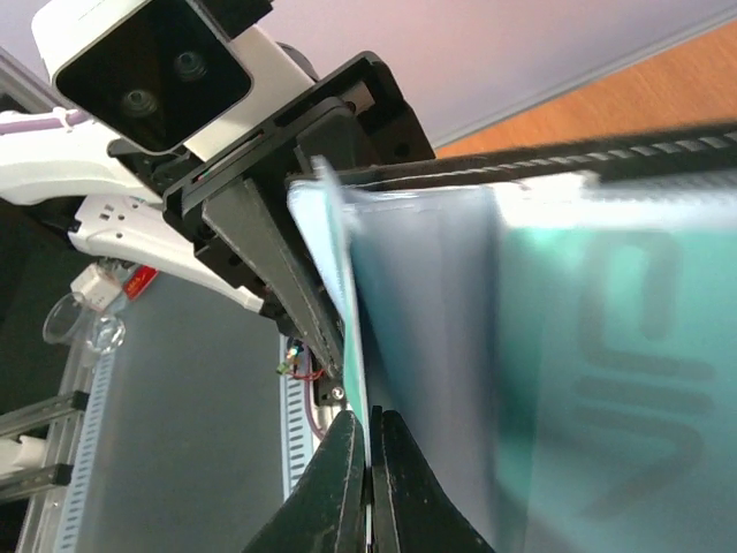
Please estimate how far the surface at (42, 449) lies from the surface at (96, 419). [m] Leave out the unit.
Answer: 0.121
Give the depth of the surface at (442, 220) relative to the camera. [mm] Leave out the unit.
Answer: 80
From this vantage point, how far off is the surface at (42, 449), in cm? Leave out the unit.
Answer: 74.2
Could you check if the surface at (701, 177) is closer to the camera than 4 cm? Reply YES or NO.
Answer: NO
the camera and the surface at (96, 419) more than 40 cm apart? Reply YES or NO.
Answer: YES
